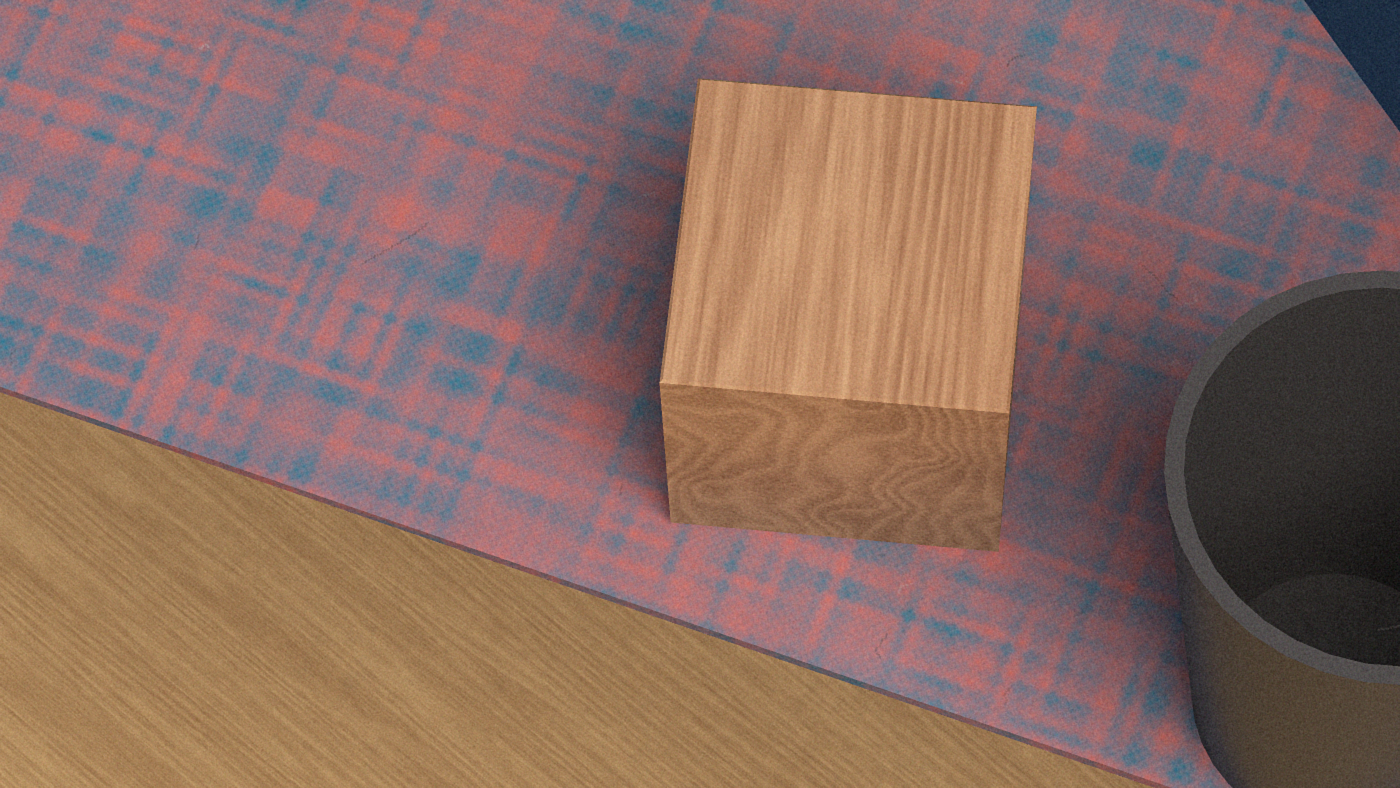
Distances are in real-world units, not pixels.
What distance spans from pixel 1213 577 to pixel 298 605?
3.010 ft

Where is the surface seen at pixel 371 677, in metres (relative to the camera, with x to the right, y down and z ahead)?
(-0.111, 0.096, 1.585)

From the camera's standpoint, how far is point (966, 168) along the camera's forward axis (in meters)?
0.777

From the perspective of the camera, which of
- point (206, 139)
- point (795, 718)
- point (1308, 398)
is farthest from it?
point (795, 718)

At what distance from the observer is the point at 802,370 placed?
2.499ft

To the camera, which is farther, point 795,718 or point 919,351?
point 795,718

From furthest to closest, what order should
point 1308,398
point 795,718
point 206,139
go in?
point 795,718 > point 206,139 > point 1308,398

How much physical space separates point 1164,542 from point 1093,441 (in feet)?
0.074

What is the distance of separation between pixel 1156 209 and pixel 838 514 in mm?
87

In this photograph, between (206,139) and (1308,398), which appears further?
(206,139)

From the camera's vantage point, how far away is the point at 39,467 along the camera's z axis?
1.622 meters

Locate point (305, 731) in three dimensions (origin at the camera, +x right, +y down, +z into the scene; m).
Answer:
(-0.133, 0.114, 1.577)

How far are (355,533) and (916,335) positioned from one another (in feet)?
2.822

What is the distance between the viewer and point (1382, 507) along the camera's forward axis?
2.561 ft

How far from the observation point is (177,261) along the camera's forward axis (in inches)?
32.98

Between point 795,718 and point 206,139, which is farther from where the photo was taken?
point 795,718

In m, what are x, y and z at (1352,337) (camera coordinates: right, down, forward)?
(0.103, -0.009, 0.738)

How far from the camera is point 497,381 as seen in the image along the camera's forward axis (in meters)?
0.826

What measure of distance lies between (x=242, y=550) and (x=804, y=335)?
86.2 cm

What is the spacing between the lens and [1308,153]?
841mm

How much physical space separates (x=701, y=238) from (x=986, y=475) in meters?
0.062

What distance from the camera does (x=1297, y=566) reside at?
79.7 centimetres

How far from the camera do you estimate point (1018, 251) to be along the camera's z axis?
0.770 metres
